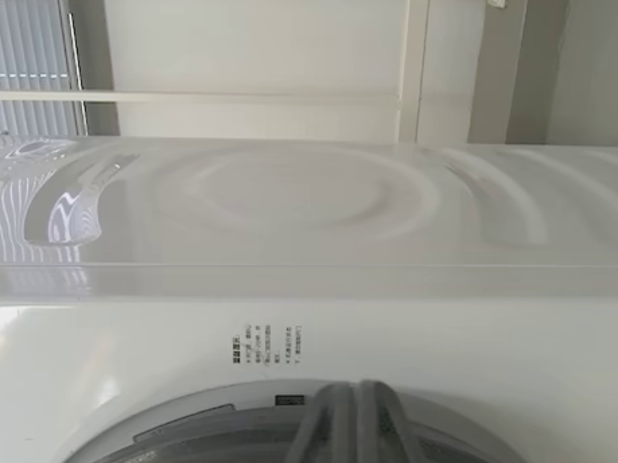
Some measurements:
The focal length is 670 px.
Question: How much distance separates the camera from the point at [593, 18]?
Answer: The distance between the camera and the point at [593, 18] comes out to 97.0 cm.

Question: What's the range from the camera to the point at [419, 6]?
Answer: The point at [419, 6] appears at a camera distance of 109.3 cm.

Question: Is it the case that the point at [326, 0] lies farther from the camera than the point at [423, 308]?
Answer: Yes.

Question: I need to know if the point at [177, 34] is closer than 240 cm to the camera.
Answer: Yes.

